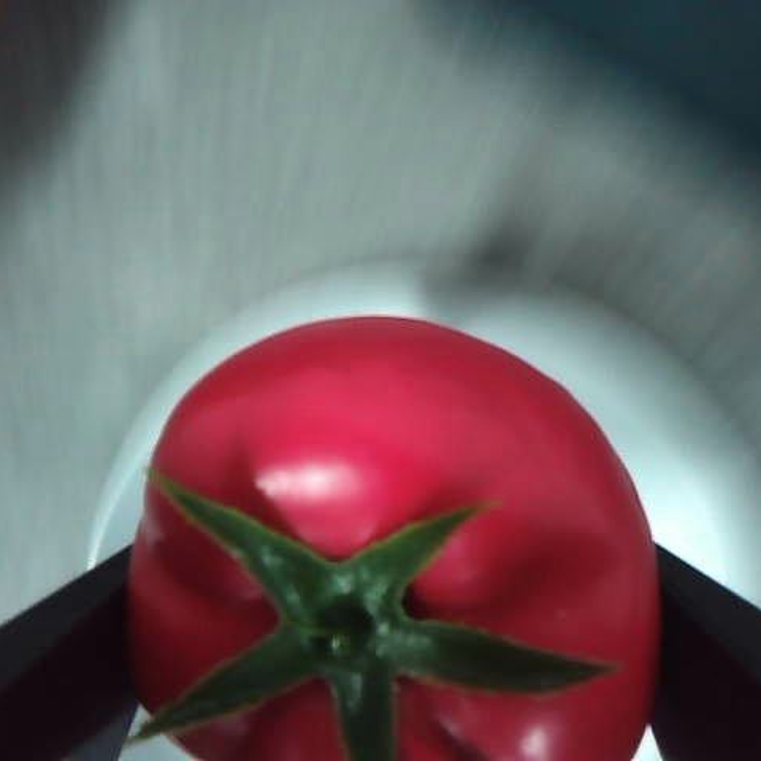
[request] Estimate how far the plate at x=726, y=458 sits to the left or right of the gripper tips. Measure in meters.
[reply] 0.087 to the right
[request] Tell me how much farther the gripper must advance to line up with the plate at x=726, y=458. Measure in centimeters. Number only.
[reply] 6.1
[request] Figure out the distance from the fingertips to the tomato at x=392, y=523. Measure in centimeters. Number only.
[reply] 5.1
